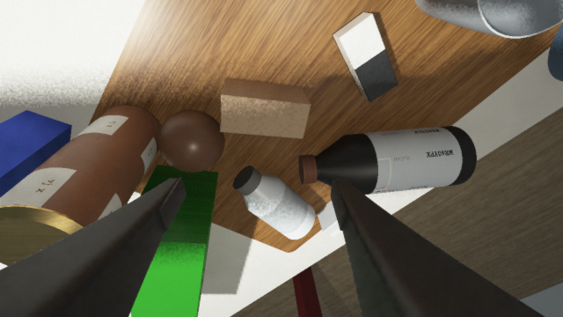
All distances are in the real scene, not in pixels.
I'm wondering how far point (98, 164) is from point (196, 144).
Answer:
2.5 in
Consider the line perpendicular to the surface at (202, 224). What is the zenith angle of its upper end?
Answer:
90 deg
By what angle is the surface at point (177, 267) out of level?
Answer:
0 deg
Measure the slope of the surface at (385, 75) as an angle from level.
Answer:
0 deg
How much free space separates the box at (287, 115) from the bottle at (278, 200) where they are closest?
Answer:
2.0 in
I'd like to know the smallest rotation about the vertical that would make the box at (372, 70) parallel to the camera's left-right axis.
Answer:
56 deg
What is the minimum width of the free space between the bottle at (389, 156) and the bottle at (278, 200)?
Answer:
0.8 in
